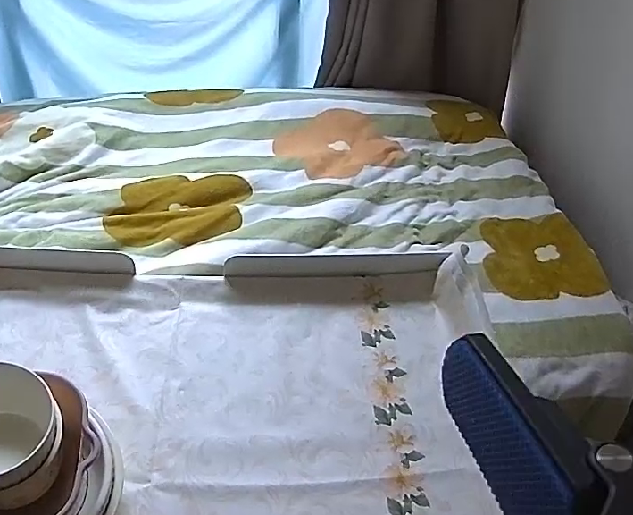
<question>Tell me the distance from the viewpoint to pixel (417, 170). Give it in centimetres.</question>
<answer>The estimated depth of pixel (417, 170) from the camera is 120.7 cm.</answer>
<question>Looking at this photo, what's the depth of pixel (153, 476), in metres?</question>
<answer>Pixel (153, 476) sits 0.424 m from the camera.</answer>
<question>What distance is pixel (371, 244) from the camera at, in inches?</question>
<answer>The range from the camera to pixel (371, 244) is 39.7 in.</answer>
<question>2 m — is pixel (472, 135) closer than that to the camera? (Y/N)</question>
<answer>Y.</answer>
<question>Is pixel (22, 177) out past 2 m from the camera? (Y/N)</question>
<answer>N.</answer>
